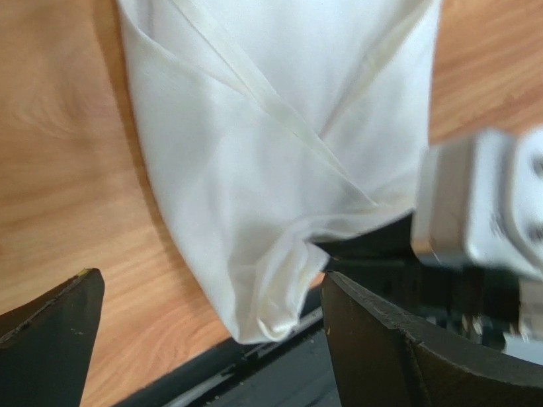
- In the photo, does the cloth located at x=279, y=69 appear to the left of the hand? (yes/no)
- No
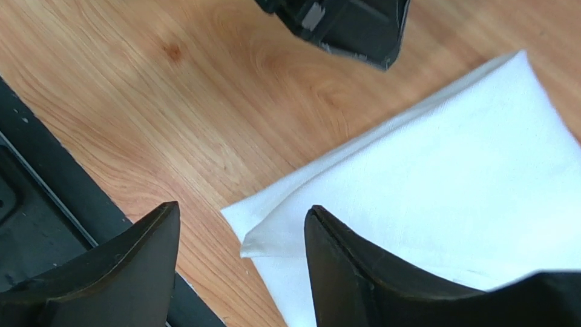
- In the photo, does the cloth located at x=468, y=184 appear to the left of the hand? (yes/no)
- No
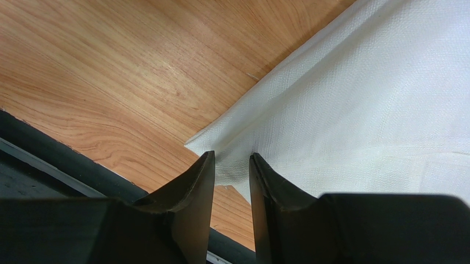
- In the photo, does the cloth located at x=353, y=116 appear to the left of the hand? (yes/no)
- No
